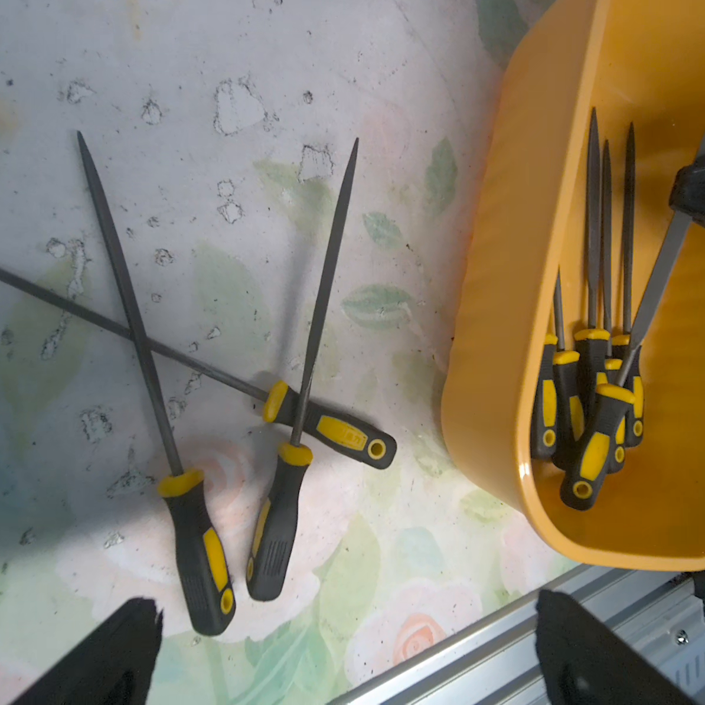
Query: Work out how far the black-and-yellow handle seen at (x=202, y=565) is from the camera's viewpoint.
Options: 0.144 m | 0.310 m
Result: 0.144 m
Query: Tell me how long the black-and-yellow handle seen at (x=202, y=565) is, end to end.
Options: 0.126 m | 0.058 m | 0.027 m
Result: 0.058 m
